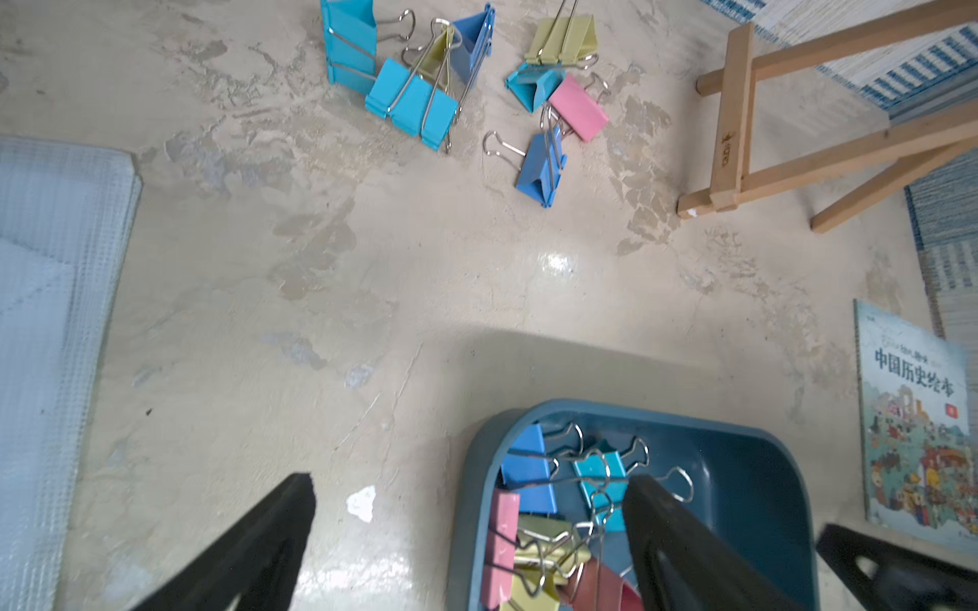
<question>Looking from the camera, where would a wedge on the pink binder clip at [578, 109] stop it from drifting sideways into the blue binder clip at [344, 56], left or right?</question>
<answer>left</answer>
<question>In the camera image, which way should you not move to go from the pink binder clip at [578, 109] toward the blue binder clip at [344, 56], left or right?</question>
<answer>right</answer>
